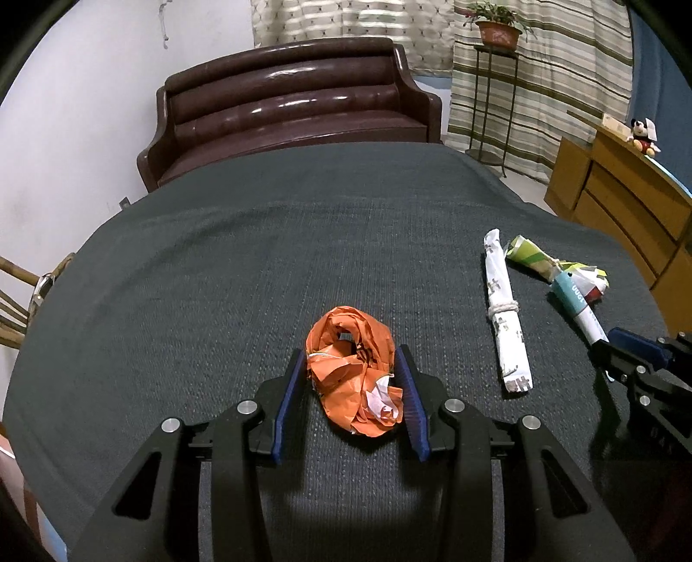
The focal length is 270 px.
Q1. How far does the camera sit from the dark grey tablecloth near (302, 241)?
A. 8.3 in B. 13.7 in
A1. A. 8.3 in

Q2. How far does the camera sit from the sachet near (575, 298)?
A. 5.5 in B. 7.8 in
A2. A. 5.5 in

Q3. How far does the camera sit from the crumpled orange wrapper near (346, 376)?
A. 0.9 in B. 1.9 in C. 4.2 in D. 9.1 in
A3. C. 4.2 in

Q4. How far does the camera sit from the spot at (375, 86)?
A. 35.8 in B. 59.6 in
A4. B. 59.6 in

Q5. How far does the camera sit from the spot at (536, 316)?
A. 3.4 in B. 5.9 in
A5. B. 5.9 in

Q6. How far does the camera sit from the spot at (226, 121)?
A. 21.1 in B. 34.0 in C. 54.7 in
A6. C. 54.7 in

